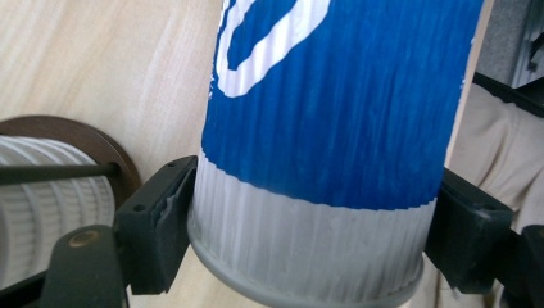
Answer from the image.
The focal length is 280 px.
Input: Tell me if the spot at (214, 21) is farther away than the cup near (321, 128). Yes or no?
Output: Yes.
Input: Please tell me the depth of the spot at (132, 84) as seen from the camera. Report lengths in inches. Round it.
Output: 7 inches.
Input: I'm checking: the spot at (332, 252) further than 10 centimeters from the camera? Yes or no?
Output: No.
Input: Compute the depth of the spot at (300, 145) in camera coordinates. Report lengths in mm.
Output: 53 millimeters.
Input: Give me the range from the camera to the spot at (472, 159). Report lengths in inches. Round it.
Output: 12 inches.
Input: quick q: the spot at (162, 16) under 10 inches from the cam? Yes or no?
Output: Yes.
